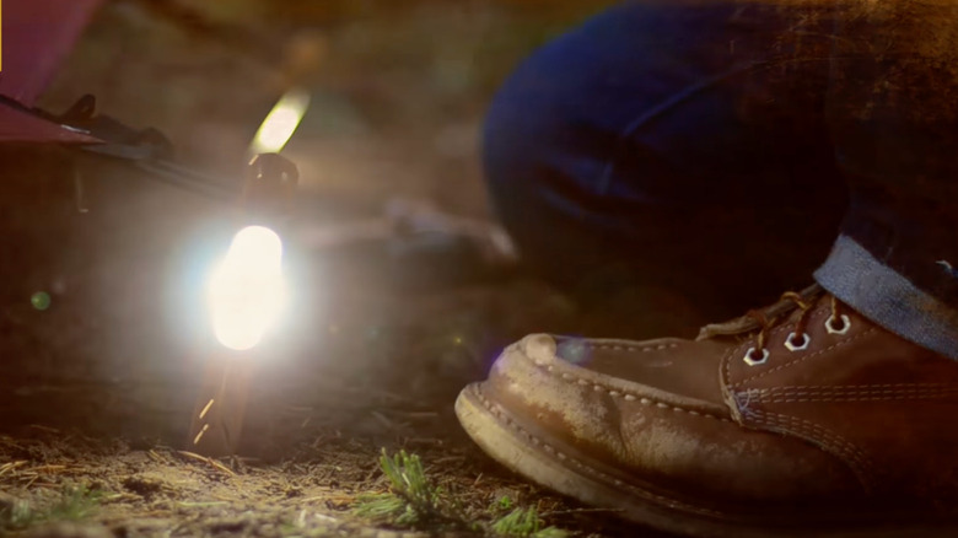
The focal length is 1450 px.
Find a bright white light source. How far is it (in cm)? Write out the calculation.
Pixel: (248, 289)
Edges: (233, 349), (262, 226)
Apparent size = sqrt((262 - 233)**2 + (349 - 226)**2) = 126 px
Actual size ~ 6.8 cm
Depth = focal length * actual size / apparent size = 1450 * 6.8 / 126 = 78.3 cm
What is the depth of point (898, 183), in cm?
72.7
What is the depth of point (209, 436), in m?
0.80
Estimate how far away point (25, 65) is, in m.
0.89
